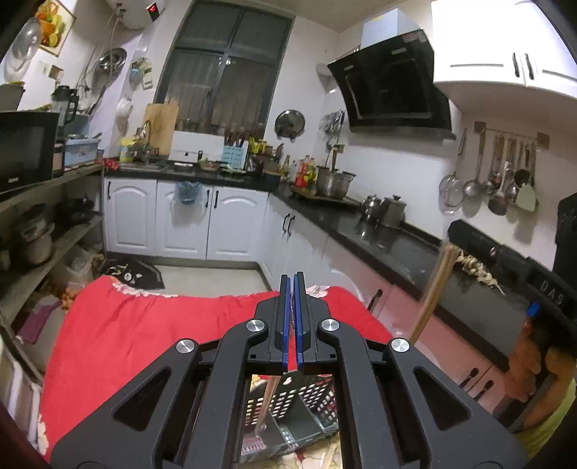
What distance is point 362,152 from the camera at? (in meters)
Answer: Looking through the camera, point 362,152 is about 1.548 meters away.
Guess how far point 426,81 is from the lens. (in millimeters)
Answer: Looking through the camera, point 426,81 is about 756 millimeters away.
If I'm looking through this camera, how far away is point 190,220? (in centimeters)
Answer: Point 190,220 appears at a camera distance of 149.5 centimeters.
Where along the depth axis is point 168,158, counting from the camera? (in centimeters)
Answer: The distance from the camera to point 168,158 is 174.0 centimeters.
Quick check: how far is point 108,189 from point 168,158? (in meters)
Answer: Straight-line distance, point 108,189 to point 168,158: 0.703 meters.
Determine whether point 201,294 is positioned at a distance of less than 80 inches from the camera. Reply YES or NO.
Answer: YES
